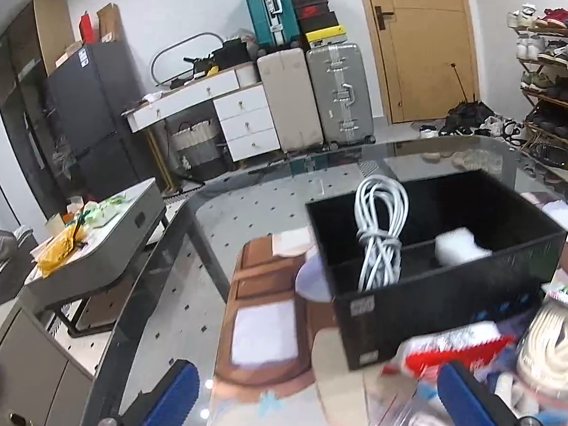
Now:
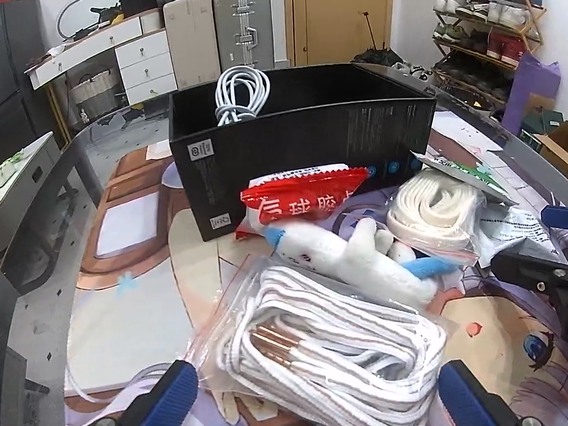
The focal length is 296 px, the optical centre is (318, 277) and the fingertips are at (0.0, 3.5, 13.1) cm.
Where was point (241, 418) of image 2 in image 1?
out of view
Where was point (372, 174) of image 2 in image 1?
[505, 308]
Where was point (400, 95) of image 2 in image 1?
[536, 232]
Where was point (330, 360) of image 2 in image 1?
out of view
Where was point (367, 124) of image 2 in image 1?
[509, 270]
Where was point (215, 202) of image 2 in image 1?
[367, 344]
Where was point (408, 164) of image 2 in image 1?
[536, 293]
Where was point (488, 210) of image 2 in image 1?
out of view
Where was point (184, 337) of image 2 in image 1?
out of view
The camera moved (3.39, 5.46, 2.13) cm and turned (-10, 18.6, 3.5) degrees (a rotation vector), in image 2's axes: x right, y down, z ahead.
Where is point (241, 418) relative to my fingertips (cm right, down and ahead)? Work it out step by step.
In image 1: out of view, so can't triangulate
Estimated depth: about 11.9 cm
Right of the camera: about -3.5 cm
Down from the camera: about 6.3 cm
Offset = (right, down, depth) - fingertips = (-3.5, 6.3, 11.9) - (0.0, 3.5, 13.1) = (-3.5, 2.8, -1.2) cm
Between the fingers? no
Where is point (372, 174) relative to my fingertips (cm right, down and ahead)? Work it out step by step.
In image 1: (505, 308)
Lens distortion: too large to triangulate
Estimated depth: about 19.9 cm
Right of the camera: about 3.8 cm
Down from the camera: about -7.3 cm
Offset = (right, down, depth) - fingertips = (3.8, -7.3, 19.9) - (0.0, 3.5, 13.1) = (3.8, -10.8, 6.8) cm
Between the fingers? no
